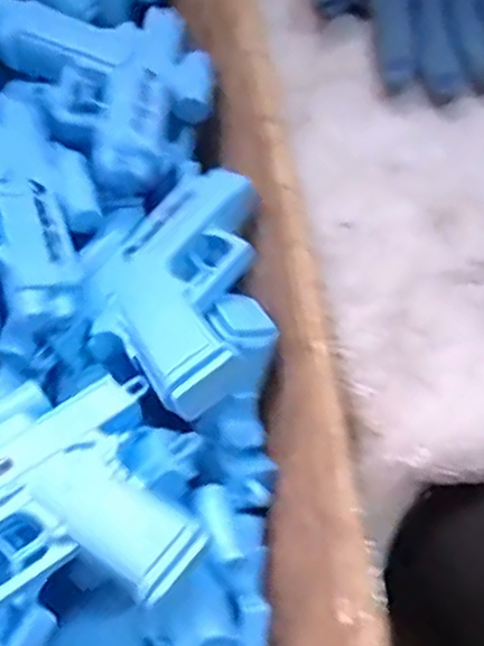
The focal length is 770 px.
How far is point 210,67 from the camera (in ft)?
1.653

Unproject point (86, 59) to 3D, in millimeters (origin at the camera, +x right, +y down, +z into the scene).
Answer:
(-94, -162, 490)

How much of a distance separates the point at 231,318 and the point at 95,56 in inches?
7.61

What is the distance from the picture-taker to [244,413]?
16.93 inches

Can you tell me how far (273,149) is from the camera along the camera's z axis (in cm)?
44.0

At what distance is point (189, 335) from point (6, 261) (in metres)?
0.100

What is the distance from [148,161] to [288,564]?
0.794ft

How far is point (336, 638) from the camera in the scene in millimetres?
353

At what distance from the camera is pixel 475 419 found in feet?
1.221

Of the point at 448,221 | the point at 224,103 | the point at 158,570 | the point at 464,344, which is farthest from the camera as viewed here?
the point at 224,103

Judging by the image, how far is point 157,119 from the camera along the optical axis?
0.469 meters

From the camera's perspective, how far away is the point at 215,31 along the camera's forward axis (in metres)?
0.507

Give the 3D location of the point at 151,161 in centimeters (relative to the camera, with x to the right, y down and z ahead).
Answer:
(-5.1, -9.3, 45.7)

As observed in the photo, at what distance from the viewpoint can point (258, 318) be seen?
42.5cm

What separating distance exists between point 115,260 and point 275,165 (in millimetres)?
104

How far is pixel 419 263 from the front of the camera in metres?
0.416

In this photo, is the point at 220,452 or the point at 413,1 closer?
the point at 220,452

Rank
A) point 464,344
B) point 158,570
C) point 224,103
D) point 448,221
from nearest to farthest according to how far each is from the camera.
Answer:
point 158,570, point 464,344, point 448,221, point 224,103

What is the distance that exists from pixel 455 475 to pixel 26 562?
208mm

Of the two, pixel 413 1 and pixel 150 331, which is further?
pixel 413 1

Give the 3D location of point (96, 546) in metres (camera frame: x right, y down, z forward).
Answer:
(-0.066, 0.103, 0.357)

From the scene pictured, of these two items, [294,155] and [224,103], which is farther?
[224,103]
